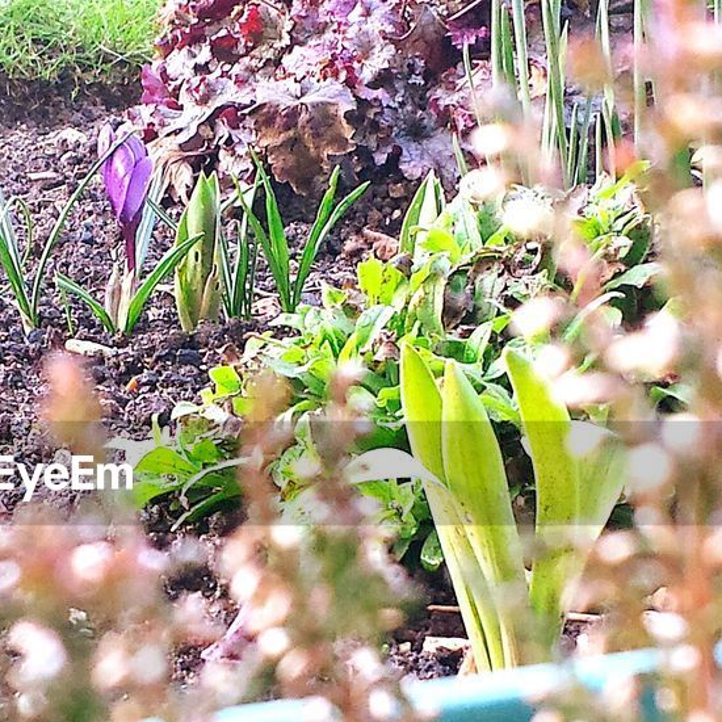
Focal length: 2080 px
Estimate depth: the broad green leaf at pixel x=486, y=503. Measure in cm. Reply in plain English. Approximately 99.2cm.
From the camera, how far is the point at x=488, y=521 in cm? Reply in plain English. It's about 99.6cm away.
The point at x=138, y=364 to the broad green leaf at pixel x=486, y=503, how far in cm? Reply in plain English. Around 38.6cm, point to point.
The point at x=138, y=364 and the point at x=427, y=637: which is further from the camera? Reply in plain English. Looks like the point at x=138, y=364.
